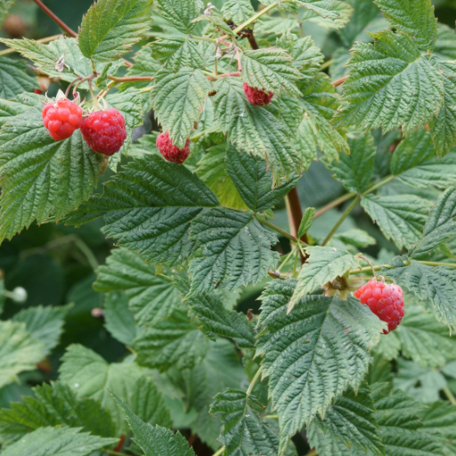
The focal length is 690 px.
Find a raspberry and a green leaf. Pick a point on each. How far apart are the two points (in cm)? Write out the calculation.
Raspberry: at (383, 302), depth ≈ 26.8 cm
Green leaf: at (312, 351), depth ≈ 26.5 cm
Difference in the image plane ≈ 3.4 cm
Depth difference = 26.8 - 26.5 = 0.3 cm
Straight-line distance = √(difference in the image plane² + depth difference²) = √(3.4² + 0.3²) = 3.4 cm
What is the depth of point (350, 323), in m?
0.27
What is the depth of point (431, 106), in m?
0.28
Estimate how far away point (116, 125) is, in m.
0.26
